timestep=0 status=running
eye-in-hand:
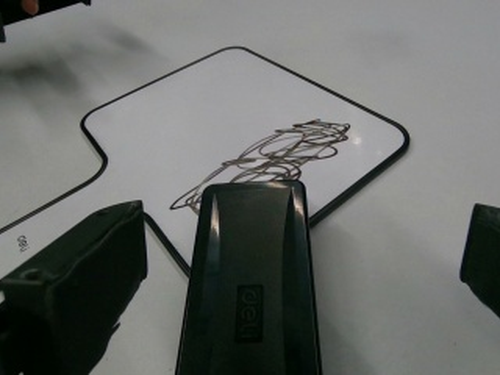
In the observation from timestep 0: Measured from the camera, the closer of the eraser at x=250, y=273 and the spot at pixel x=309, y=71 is the eraser at x=250, y=273.
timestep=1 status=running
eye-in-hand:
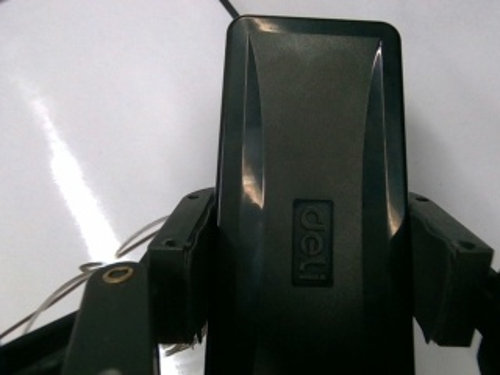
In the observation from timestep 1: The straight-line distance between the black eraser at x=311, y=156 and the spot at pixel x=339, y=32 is 3.4 cm.
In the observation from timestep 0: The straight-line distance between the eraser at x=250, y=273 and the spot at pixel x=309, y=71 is 20.9 cm.
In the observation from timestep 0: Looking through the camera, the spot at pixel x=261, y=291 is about 12.8 cm away.
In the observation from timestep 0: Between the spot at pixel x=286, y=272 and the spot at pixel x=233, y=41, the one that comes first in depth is the spot at pixel x=286, y=272.
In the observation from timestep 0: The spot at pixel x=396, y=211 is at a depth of 17.8 cm.
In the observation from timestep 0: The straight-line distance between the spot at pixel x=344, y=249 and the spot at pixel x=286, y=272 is 5.0 cm.
